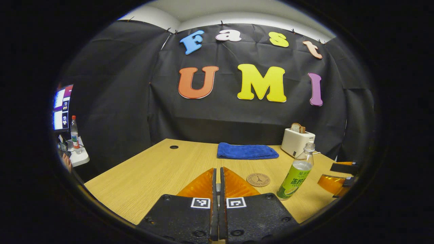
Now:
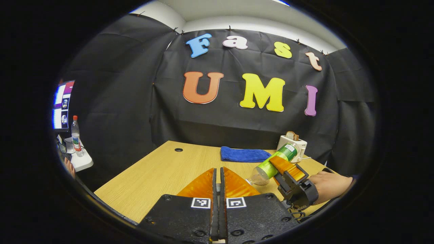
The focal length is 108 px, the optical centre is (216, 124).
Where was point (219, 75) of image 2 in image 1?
[214, 68]
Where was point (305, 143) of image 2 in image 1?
[313, 135]
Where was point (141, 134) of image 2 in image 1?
[140, 133]
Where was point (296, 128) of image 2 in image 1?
[302, 119]
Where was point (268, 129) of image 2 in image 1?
[271, 122]
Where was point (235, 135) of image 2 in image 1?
[234, 129]
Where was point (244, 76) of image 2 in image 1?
[239, 66]
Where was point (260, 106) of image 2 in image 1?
[260, 97]
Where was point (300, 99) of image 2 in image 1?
[304, 88]
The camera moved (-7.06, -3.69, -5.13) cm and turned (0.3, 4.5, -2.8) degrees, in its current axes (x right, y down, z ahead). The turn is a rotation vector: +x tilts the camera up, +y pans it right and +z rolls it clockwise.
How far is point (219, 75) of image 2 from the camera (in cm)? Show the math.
In image 1: (214, 68)
Lens distortion: too large to triangulate
Depth ≈ 74.9 cm
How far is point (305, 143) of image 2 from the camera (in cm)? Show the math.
In image 1: (313, 135)
Lens distortion: too large to triangulate
Depth ≈ 47.5 cm
